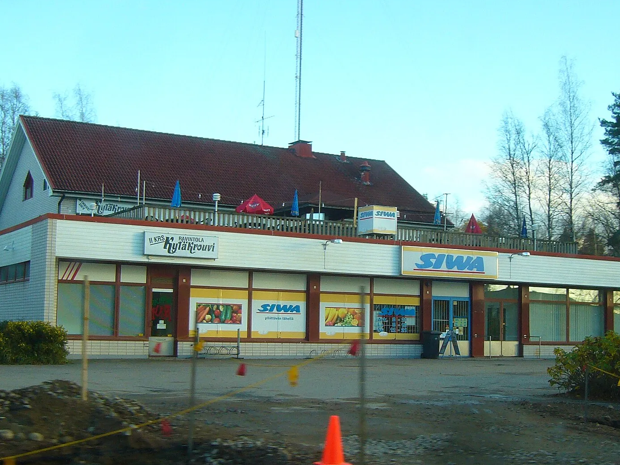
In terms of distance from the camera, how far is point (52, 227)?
992 inches

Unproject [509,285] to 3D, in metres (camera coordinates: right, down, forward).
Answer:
(8.53, 2.28, 34.20)

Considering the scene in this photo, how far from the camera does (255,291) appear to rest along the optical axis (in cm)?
2924

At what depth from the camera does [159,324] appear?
27.7 meters

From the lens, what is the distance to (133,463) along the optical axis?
9018mm

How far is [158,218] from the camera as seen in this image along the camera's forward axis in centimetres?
2713

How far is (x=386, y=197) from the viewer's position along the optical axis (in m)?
40.8

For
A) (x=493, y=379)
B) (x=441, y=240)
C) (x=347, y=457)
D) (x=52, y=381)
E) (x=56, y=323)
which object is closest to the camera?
(x=347, y=457)

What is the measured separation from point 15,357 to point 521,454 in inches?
633

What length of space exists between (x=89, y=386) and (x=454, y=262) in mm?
19009

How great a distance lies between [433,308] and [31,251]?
603 inches

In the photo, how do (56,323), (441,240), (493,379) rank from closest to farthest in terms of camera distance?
(493,379)
(56,323)
(441,240)

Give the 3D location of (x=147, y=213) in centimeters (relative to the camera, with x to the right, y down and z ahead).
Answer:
(-529, -62, 2696)

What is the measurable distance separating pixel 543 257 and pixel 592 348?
59.2ft

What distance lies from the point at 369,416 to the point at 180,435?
3.68 metres

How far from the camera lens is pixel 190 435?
907 centimetres

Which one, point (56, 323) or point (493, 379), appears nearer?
point (493, 379)

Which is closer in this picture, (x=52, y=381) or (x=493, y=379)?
(x=52, y=381)

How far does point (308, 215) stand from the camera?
34.5 metres

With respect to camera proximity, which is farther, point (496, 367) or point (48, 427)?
point (496, 367)

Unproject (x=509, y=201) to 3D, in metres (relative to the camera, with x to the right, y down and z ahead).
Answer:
(12.69, -1.95, 50.97)

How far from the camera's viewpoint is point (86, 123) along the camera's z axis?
37502 mm

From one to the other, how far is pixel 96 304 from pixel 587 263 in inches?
833
